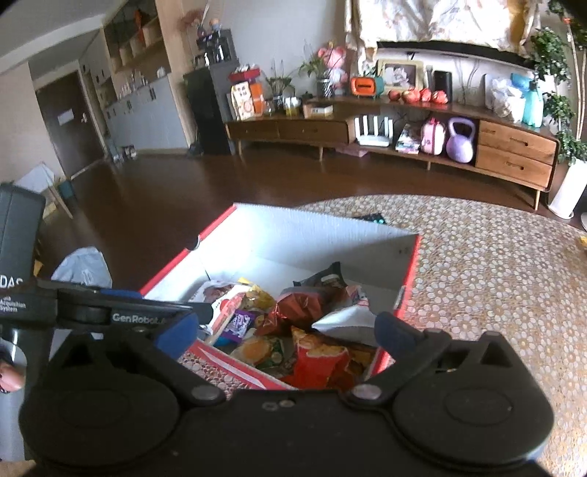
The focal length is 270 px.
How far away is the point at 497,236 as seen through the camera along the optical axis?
0.407 metres

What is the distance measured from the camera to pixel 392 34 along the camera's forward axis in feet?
4.092

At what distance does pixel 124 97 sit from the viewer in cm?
293.4

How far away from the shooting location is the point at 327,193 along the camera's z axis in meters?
1.618

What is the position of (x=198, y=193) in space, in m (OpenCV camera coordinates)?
(-0.683, -0.435, 1.995)

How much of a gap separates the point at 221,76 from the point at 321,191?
146.5 centimetres

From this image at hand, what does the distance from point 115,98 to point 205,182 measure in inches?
118.24

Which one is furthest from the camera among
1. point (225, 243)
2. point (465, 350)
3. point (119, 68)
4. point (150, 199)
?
point (119, 68)

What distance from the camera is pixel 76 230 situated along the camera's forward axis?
2.059m

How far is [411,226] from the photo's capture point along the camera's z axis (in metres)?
0.472

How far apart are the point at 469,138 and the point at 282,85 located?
154.5cm

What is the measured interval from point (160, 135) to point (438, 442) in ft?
12.063

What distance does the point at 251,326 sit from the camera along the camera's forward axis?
333 mm

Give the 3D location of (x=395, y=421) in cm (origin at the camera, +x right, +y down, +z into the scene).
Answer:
(2.2, 3.5, 4.5)

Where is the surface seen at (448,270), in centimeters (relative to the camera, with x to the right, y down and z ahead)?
(25.2, 3.2, 37.7)

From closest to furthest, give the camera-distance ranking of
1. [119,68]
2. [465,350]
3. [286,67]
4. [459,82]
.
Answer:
[465,350] < [459,82] < [286,67] < [119,68]

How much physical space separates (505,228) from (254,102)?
2221 millimetres

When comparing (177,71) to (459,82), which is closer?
(459,82)

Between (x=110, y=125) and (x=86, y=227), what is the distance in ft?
9.220

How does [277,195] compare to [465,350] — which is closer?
[465,350]

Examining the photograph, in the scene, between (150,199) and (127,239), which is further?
(150,199)

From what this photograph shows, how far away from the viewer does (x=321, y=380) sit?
0.231 m

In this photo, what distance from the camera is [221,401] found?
0.178 feet
